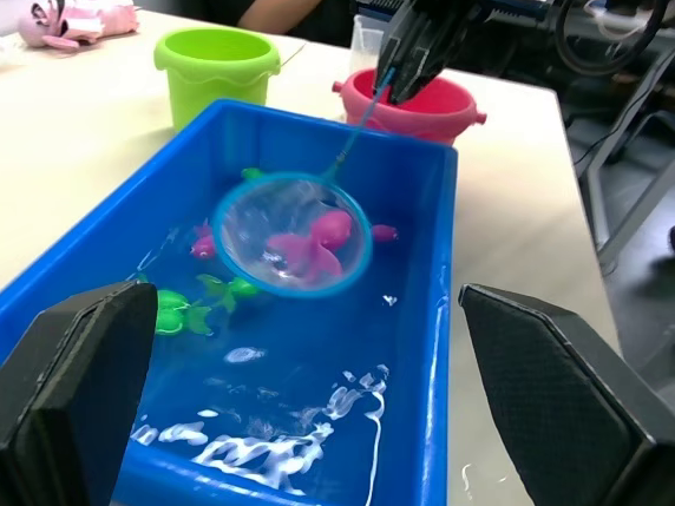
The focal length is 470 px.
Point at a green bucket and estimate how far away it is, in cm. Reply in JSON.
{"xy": [215, 63], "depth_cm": 38.5}
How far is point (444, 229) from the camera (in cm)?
25.2
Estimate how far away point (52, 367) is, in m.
0.062
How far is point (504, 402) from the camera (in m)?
0.083
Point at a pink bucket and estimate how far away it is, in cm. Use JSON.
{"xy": [430, 122], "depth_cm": 33.7}
